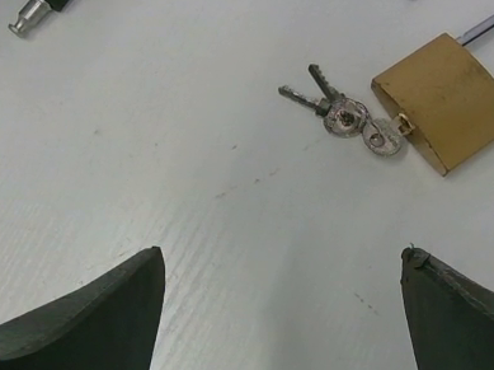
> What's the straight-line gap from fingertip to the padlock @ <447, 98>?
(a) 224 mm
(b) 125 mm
b
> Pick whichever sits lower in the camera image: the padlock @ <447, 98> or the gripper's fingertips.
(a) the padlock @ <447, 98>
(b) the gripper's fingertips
b
